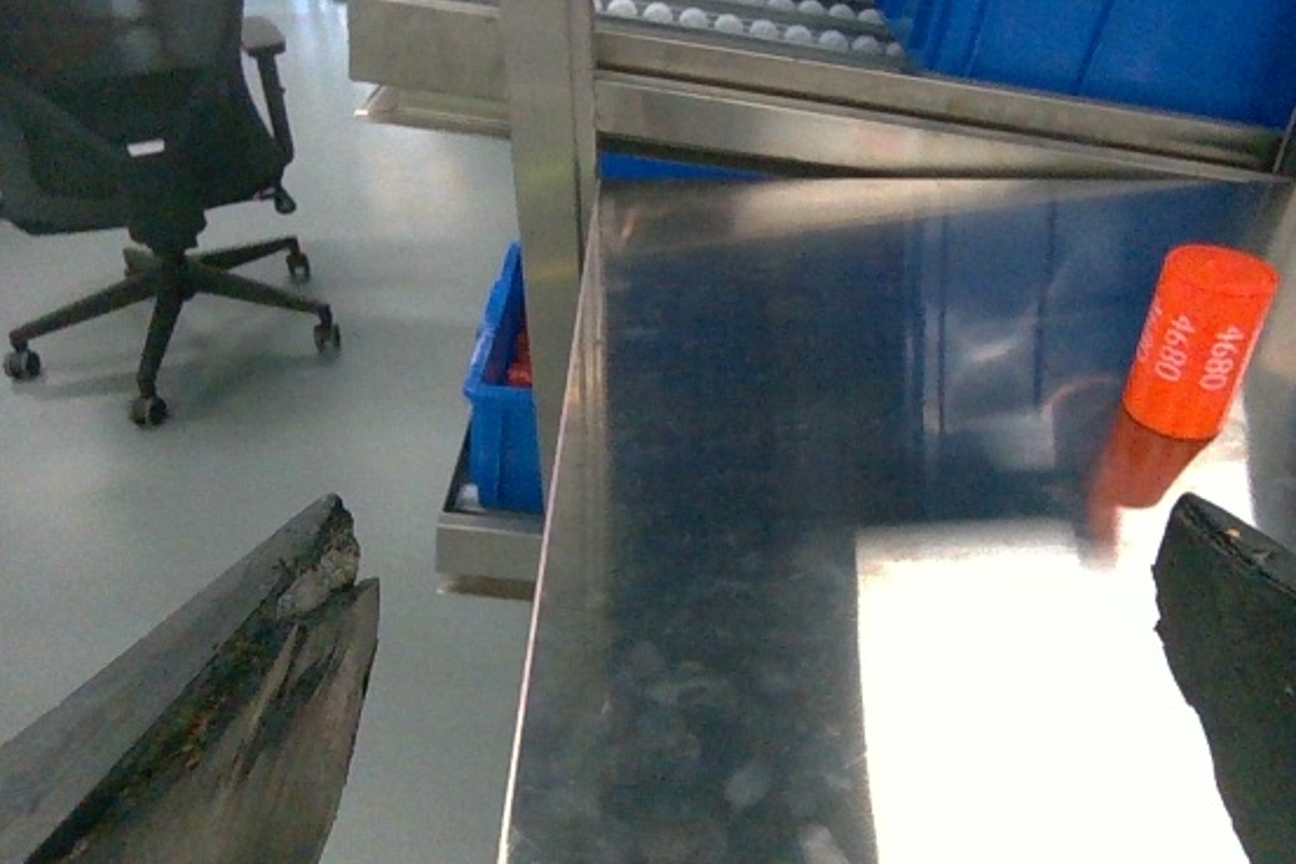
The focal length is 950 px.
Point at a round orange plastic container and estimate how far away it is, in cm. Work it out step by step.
Location: (1215, 291)
Edges: (1167, 435), (1229, 248)
Apparent span = √((1229 − 1167)² + (435 − 248)²) = 197 px
Actual span ≈ 9.3 cm
Depth = focal length × actual span ÷ apparent span = 950 × 9.3 ÷ 197 = 44.8 cm
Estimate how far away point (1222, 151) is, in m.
0.793
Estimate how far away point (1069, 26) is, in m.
0.792
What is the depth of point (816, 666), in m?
0.333
